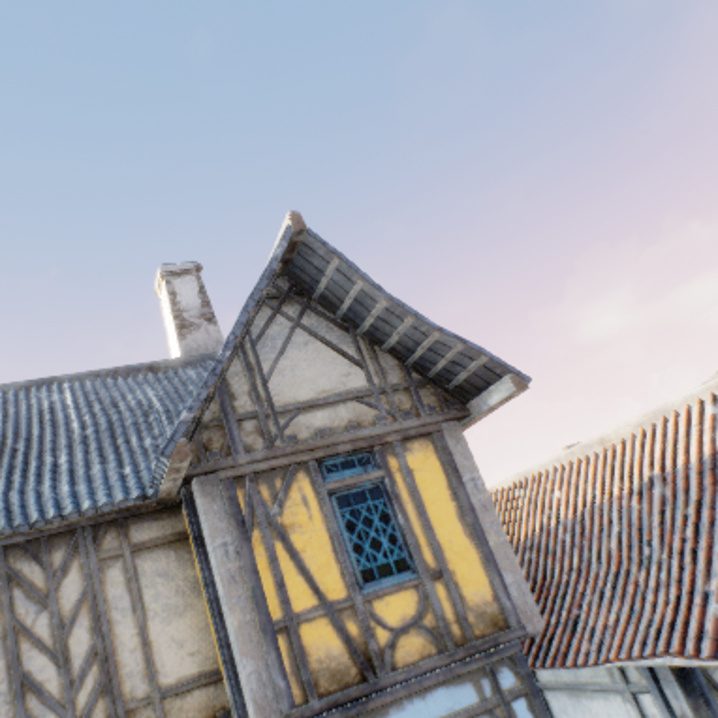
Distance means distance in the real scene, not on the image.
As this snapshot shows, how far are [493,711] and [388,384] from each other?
4346 mm

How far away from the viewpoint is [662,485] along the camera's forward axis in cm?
952

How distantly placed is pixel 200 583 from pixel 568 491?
700 cm

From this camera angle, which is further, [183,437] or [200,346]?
[200,346]

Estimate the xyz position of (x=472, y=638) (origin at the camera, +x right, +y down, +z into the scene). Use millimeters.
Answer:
(1373, 3543, 7750)

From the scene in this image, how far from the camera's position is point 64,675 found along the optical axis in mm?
6479

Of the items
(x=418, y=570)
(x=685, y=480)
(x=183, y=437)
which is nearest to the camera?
(x=183, y=437)

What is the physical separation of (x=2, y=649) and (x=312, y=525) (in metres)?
4.00

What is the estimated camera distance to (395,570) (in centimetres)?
781

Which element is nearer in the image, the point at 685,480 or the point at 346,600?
the point at 346,600

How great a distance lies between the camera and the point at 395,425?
8.69m

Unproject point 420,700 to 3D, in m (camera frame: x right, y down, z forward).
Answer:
(0.67, 4.04, 7.10)

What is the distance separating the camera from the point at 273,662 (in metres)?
6.67

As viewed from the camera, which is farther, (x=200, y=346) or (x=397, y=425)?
(x=200, y=346)

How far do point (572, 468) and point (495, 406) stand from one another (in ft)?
12.1

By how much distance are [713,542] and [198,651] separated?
6.64 metres

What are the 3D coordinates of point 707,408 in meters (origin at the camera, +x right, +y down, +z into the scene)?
(4.85, 0.76, 9.47)

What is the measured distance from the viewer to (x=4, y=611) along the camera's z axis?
257 inches

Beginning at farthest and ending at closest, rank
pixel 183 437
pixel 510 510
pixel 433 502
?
pixel 510 510 → pixel 433 502 → pixel 183 437

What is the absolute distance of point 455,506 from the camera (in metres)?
8.58

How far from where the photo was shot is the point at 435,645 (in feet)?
24.8

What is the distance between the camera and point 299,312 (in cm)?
898

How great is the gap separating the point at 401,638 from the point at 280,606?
1.57 m
